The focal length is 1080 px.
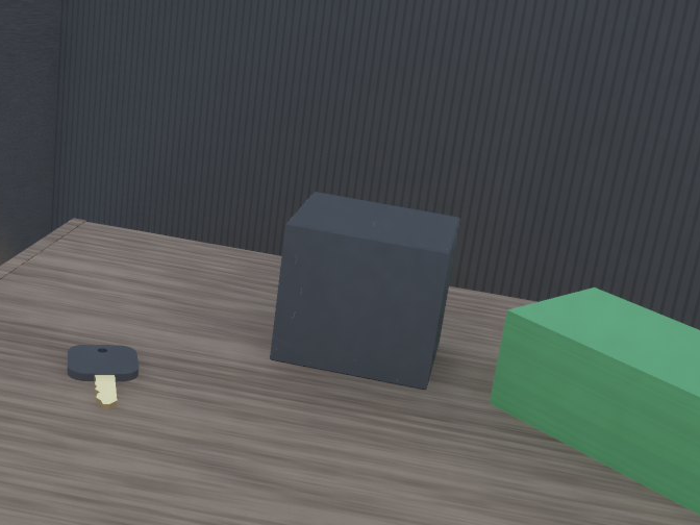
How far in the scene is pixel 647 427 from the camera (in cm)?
38.6

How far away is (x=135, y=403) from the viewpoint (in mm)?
400

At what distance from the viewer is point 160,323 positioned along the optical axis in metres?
0.47

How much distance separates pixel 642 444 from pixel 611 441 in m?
0.01

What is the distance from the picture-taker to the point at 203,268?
21.49 inches

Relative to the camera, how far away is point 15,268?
1.676 ft

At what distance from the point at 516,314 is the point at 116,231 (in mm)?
251

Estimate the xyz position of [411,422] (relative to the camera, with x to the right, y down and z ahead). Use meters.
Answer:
(0.024, 0.062, 0.414)

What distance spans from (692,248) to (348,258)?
2549 mm

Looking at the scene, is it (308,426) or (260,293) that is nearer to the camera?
(308,426)

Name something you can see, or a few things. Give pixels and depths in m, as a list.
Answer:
- key (103, 369): 0.416 m
- box (364, 289): 0.434 m
- block (651, 397): 0.383 m

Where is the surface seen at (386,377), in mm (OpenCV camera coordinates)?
(15, 47, 444)

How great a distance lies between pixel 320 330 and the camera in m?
0.44

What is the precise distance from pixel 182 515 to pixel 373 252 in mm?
139

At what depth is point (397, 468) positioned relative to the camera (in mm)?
379

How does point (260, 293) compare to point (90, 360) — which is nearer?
point (90, 360)

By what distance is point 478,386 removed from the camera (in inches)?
17.84
